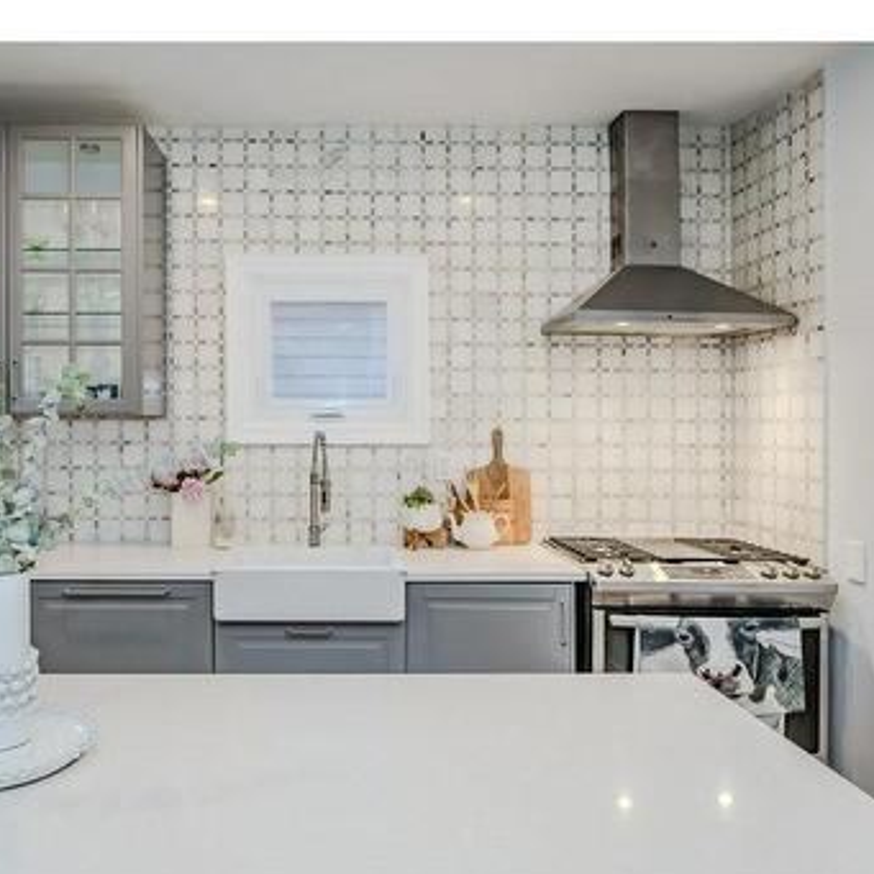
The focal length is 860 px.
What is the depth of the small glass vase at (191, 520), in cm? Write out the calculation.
Endpoints: (184, 491), (184, 549)
Real size ≈ 21.7 cm
Size in pixels = 549 - 491 = 58 px
Distance from the camera = focal length · real size / size in pixels = 860 · 21.7 / 58 = 321.8 cm
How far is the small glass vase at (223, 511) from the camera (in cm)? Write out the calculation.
Endpoints: (223, 483), (223, 549)
Real size ≈ 25.3 cm
Size in pixels = 549 - 483 = 66 px
Distance from the camera = focal length · real size / size in pixels = 860 · 25.3 / 66 = 329.7 cm
